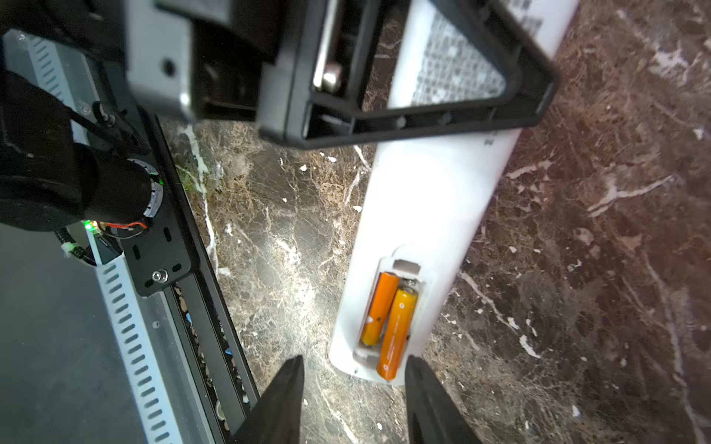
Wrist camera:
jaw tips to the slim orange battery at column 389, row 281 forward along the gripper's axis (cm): 3.1
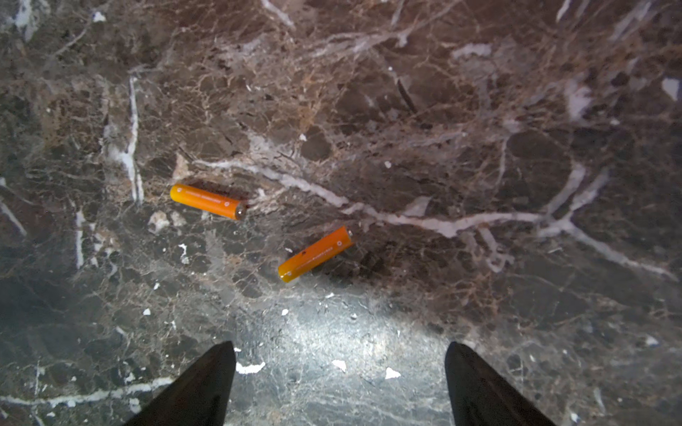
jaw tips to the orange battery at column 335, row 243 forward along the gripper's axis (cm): 3.9
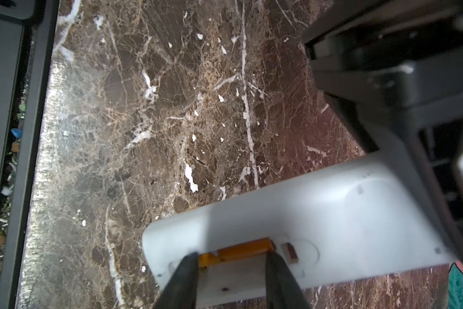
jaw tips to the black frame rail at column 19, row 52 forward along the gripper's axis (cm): 13.7
